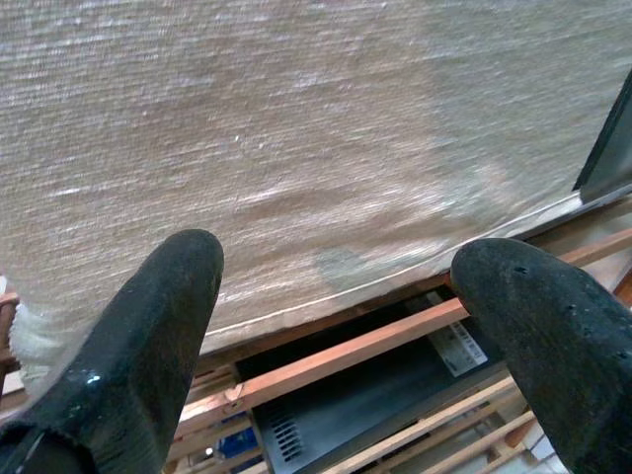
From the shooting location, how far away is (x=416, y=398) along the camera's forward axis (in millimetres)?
359

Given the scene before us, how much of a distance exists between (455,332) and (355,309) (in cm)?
20.8

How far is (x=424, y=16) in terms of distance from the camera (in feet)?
0.449

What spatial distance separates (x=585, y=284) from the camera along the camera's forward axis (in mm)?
69

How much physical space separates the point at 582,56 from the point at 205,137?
17.3 cm

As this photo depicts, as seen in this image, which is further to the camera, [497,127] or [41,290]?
[497,127]

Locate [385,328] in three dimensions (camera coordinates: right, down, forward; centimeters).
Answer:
(4.5, 6.3, 24.4)

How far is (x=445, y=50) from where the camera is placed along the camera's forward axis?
0.149 meters

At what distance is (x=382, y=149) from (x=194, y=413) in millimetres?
161

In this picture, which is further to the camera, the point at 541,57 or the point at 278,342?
the point at 278,342

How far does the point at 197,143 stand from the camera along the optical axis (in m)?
0.132

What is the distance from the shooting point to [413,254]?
0.219 meters

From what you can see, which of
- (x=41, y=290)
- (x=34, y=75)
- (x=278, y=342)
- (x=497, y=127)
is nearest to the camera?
(x=34, y=75)

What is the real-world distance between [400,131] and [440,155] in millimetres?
29

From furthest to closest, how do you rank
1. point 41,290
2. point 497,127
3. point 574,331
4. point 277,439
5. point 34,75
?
point 277,439
point 497,127
point 41,290
point 34,75
point 574,331

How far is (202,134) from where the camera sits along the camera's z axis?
0.131m

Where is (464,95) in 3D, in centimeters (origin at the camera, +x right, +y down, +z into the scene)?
(6.4, -5.6, 16.5)

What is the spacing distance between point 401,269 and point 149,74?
0.524 feet

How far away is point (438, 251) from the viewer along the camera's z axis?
22.5 centimetres

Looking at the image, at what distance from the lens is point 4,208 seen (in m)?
0.122

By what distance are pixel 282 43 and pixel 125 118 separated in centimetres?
5.3

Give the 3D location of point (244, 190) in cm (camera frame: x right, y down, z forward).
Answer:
(-2.7, -1.4, 15.1)

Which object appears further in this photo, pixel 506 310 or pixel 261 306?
pixel 261 306
